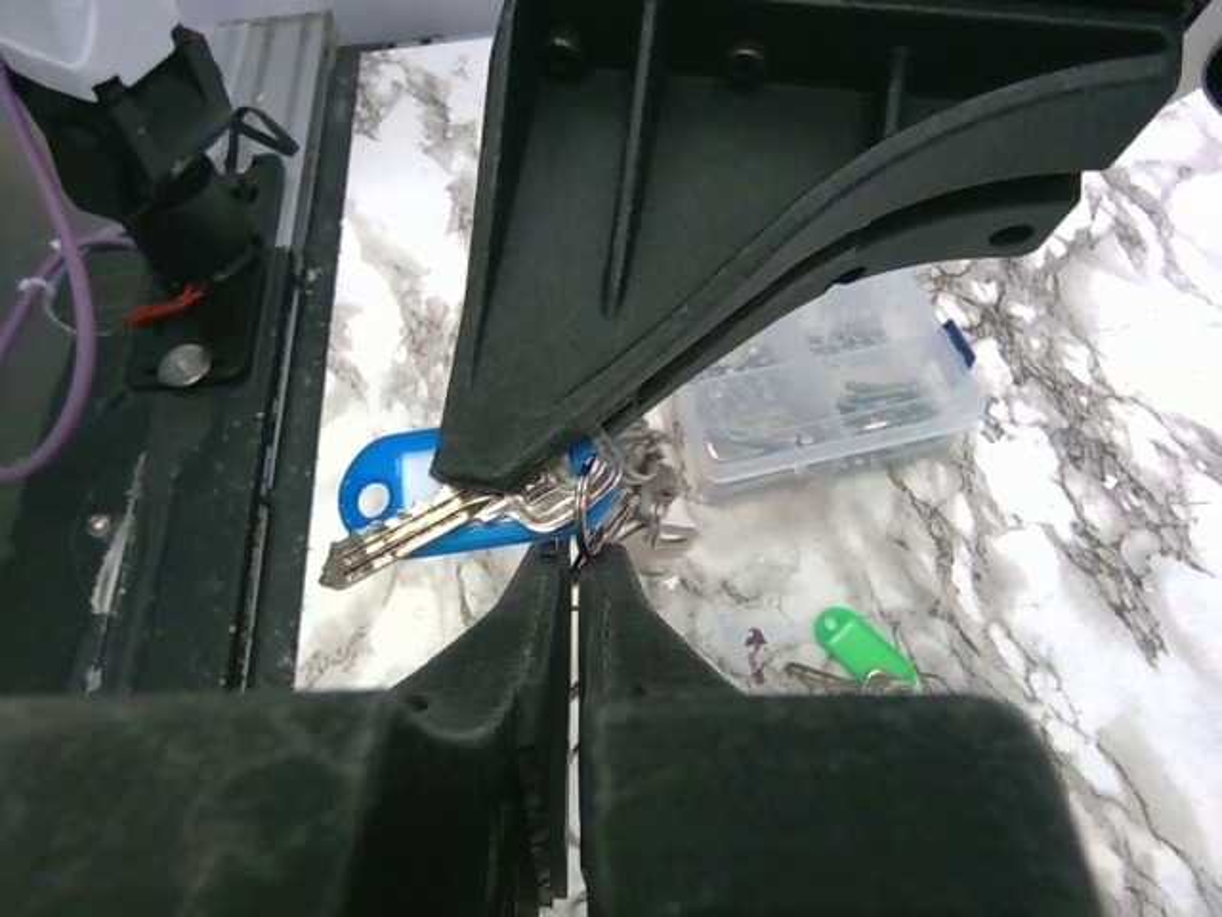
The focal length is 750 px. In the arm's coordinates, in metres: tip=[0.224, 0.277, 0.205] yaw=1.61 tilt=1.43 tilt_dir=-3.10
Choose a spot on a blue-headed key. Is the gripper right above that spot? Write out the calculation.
Blue-headed key: at (401, 514)
Spot straight below the gripper: (587, 562)
Gap right in the picture ≈ -0.029 m
Gap up in the picture ≈ -0.004 m
Picture right, in the arm's axes = (cos(yaw), sin(yaw)) = (cos(1.61), sin(1.61)) = (-0.039, 0.999)
Picture up, in the arm's axes = (-sin(yaw), cos(yaw)) = (-0.999, -0.039)
Move = gap right * picture right + gap up * picture up = -0.029 * (-0.039, 0.999) + (-0.004) * (-0.999, -0.039) = (0.005, -0.029) m
New position = tip + move = (0.224, 0.277) + (0.005, -0.029) = (0.229, 0.248) m
Length of the move = sqrt(0.005^2 + (-0.029)^2) = 0.029 m
Lined up (within 0.02 m)? 0.029 >= 0.02, so no
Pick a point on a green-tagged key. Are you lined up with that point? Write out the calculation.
Green-tagged key: at (846, 635)
Spot straight below the gripper: (587, 562)
Gap right in the picture ≈ 0.104 m
Gap up in the picture ≈ 0.048 m, ignoring height (the point only appears below the landing spot because of the viewpoint)
Picture right, in the arm's axes = (cos(yaw), sin(yaw)) = (cos(1.61), sin(1.61)) = (-0.039, 0.999)
Picture up, in the arm's axes = (-sin(yaw), cos(yaw)) = (-0.999, -0.039)
Move = gap right * picture right + gap up * picture up = 0.104 * (-0.039, 0.999) + 0.048 * (-0.999, -0.039) = (-0.052, 0.102) m
New position = tip + move = (0.224, 0.277) + (-0.052, 0.102) = (0.172, 0.379) m
Length of the move = sqrt((-0.052)^2 + 0.102^2) = 0.114 m
Lined up (within 0.02 m)? 0.114 >= 0.02, so no
